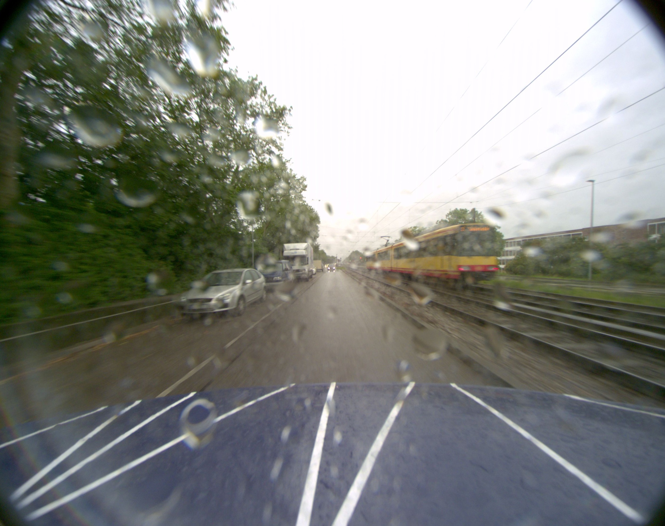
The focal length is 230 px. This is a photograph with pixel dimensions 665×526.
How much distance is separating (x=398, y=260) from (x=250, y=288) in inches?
670

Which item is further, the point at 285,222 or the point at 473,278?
the point at 285,222

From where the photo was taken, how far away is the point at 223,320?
7397 millimetres

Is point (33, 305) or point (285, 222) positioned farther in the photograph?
point (285, 222)

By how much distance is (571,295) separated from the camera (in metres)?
10.00

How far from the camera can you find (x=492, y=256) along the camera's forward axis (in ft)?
35.3

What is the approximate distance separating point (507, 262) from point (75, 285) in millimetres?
16470

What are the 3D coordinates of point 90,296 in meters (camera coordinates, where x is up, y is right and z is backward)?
(-1.04, -8.26, -7.92)

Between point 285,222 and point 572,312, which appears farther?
point 285,222

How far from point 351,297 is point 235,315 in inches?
231

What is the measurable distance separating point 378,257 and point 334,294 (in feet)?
73.4

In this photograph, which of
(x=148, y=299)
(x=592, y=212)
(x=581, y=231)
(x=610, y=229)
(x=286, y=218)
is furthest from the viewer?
(x=581, y=231)

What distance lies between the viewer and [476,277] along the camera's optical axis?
1119 centimetres

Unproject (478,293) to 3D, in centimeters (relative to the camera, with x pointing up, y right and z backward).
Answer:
(-152, 782, -1261)

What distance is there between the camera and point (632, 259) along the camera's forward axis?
2101cm

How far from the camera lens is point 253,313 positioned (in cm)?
847

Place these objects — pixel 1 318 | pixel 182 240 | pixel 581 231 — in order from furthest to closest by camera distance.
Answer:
pixel 581 231 > pixel 182 240 > pixel 1 318

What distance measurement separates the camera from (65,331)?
19.3ft

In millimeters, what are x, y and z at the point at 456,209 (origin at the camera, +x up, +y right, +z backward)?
(12387, 27004, -51314)

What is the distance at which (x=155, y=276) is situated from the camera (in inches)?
424

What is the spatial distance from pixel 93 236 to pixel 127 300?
2.71 m

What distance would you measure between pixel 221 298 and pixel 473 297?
10843 mm

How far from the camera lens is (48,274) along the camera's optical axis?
6.99m
